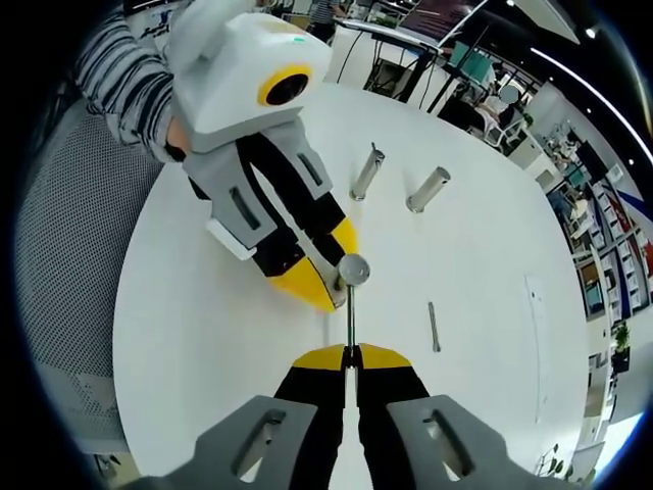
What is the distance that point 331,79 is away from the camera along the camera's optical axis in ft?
4.726

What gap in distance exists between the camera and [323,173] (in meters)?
0.142

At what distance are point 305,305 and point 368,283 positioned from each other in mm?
61

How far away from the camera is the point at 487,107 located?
1462 mm

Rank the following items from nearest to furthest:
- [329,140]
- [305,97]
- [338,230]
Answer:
[305,97], [338,230], [329,140]

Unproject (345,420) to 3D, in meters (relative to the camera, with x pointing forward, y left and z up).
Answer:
(0.135, -0.005, -0.138)

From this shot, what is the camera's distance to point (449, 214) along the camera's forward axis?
273 millimetres

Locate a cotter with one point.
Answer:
(352, 311)

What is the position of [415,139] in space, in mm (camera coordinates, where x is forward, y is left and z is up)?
(345, -140, 204)

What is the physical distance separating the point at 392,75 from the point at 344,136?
225.2 centimetres

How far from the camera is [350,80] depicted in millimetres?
1433

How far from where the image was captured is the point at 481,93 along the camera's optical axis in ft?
4.714

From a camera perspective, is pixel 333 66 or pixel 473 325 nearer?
pixel 473 325

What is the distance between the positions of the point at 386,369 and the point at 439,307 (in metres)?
0.150

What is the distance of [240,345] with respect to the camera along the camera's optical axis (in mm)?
142

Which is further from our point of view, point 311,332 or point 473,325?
point 473,325

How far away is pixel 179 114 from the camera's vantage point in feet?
0.216

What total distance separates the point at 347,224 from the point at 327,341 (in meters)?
0.094
